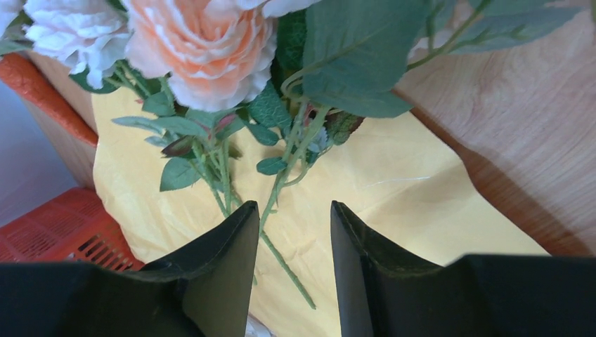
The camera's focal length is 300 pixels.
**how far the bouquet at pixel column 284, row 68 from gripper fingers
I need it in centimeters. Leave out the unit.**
6.5

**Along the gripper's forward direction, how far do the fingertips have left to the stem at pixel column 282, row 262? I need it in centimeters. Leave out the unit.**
5.6

